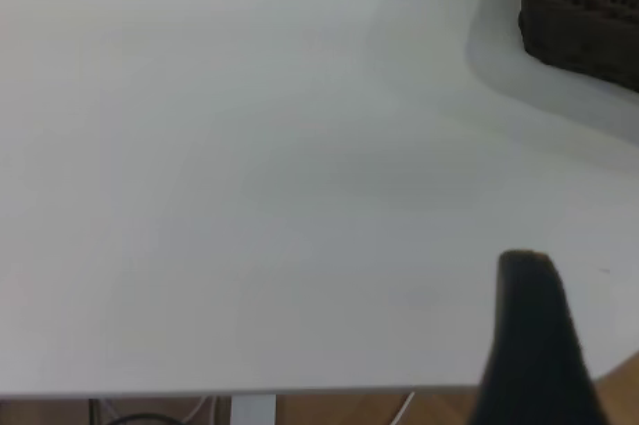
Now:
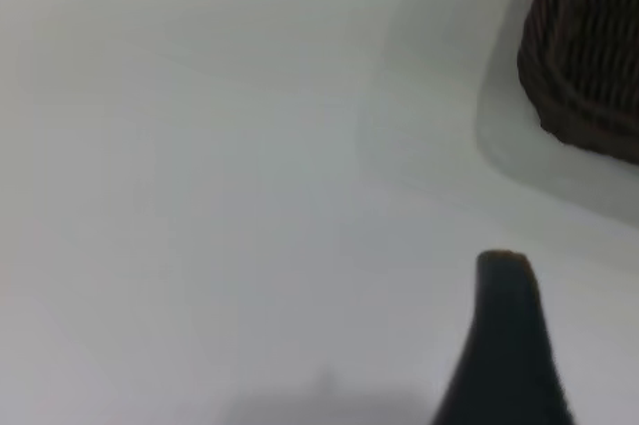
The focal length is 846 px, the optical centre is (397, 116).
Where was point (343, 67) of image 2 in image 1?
[354, 0]
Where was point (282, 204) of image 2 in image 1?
[297, 109]
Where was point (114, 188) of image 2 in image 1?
[150, 92]
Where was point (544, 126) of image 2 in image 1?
[528, 48]
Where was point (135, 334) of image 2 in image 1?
[163, 211]
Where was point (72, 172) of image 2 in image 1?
[115, 77]
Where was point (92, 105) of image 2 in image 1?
[134, 25]
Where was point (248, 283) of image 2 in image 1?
[266, 172]
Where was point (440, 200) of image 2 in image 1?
[437, 110]
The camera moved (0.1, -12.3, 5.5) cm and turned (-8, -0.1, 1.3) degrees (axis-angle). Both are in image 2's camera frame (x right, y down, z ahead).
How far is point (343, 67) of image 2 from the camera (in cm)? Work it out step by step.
Same point in image 1: (354, 0)
Lens distortion: small
With the camera's turn undone = (354, 0) rotated by (8, 0.1, -1.3) degrees = (350, -122)
Parallax in y = -122 - 67 = -189 px
Pixels from centre = -122 - 116 = -238 px
Depth = (focal length * move down - pixels from centre * move ahead) / parallax = (846 * (-12.3) - (-238) * 5.5) / (-189) = (-10405.8 - (-1309)) / (-189) = -9096.8 / (-189) = 48.1 cm
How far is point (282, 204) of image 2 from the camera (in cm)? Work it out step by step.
Same point in image 1: (297, 109)
Lens distortion: small
With the camera's turn undone = (297, 109) rotated by (8, 0.1, -1.3) degrees = (296, -8)
Parallax in y = -8 - 204 = -212 px
Pixels from centre = -8 - 116 = -124 px
Depth = (focal length * move down - pixels from centre * move ahead) / parallax = (846 * (-12.3) - (-124) * 5.5) / (-212) = (-10405.8 - (-682)) / (-212) = -9723.8 / (-212) = 45.9 cm
